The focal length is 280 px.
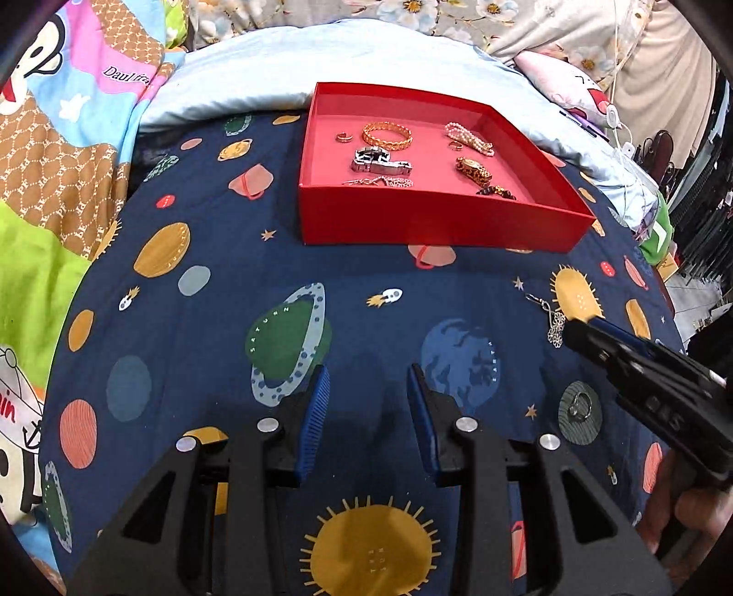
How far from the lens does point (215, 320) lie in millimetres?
149

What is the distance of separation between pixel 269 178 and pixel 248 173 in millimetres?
24

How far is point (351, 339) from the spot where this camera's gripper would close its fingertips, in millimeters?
27

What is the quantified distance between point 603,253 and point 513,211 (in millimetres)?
182

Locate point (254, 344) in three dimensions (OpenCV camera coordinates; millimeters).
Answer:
(-62, 25, 145)

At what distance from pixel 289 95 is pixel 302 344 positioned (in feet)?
1.03

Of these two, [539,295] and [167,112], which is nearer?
[539,295]

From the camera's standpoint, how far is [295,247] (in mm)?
183

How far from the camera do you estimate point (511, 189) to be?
0.26 metres

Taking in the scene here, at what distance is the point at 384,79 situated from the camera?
335 mm

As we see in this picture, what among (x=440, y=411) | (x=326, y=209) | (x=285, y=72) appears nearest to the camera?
(x=440, y=411)

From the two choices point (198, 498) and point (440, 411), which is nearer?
point (198, 498)

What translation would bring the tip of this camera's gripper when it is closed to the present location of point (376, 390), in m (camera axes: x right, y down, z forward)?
(0.005, 0.013, 0.010)

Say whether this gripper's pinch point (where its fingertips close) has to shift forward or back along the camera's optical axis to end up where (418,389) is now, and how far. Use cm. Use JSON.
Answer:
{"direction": "back", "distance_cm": 3.1}

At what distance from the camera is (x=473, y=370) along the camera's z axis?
0.501ft

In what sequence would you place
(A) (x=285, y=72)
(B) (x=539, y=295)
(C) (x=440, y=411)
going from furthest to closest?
(A) (x=285, y=72), (B) (x=539, y=295), (C) (x=440, y=411)

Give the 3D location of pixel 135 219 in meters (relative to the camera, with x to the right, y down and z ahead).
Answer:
(-0.212, -0.072, 0.187)

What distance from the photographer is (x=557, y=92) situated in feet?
1.90

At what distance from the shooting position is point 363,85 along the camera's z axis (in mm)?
276

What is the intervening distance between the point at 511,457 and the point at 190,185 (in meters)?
0.30

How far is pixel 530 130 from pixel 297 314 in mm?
448

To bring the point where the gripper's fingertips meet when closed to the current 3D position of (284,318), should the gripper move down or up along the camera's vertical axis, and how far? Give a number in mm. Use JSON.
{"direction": "up", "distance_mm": 23}

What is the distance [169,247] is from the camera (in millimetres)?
172

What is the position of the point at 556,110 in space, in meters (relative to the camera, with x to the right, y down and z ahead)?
(0.562, -0.556, 0.552)

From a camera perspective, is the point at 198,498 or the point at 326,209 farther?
the point at 326,209

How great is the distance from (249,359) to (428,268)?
12.5 cm

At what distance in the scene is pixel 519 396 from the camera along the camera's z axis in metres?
0.15
